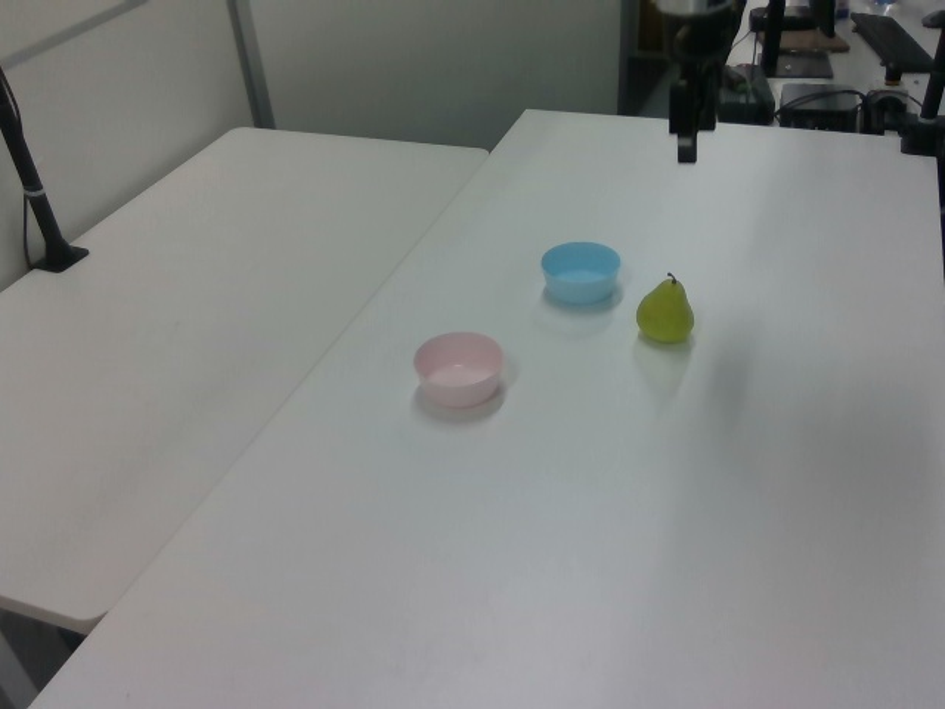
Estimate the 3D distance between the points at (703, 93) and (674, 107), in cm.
4.7
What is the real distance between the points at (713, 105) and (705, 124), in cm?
2.8
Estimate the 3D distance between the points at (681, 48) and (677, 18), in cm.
3.4
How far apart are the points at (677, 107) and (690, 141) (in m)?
0.050
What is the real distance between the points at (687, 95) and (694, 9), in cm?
8.9
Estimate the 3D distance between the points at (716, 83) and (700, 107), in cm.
6.3
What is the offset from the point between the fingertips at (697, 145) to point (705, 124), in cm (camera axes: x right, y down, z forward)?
1.6, -3.2, 2.7
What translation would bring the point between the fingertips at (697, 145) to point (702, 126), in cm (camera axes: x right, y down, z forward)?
1.3, -3.1, 3.0
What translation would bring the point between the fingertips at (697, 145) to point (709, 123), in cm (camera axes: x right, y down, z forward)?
2.1, -3.3, 2.3
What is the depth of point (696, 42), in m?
0.993
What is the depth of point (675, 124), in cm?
102.5
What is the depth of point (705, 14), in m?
0.981
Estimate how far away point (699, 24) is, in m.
0.981
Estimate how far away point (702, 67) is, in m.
1.021
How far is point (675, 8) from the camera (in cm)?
97.6
